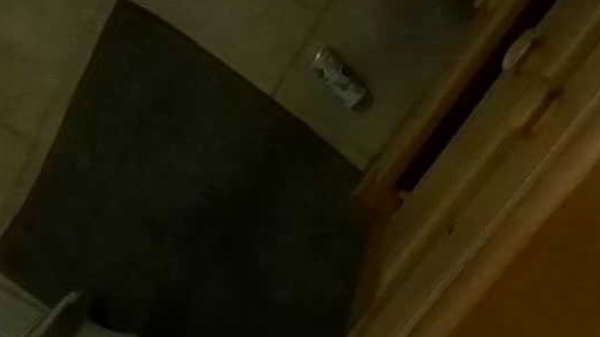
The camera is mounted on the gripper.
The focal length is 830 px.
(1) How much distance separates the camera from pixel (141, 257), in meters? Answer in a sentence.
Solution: The camera is separated from pixel (141, 257) by 1.526 m.
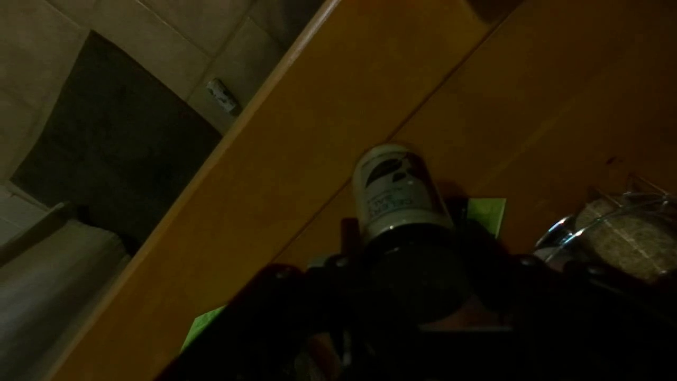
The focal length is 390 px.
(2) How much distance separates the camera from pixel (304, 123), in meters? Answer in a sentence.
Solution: The camera is separated from pixel (304, 123) by 0.268 m.
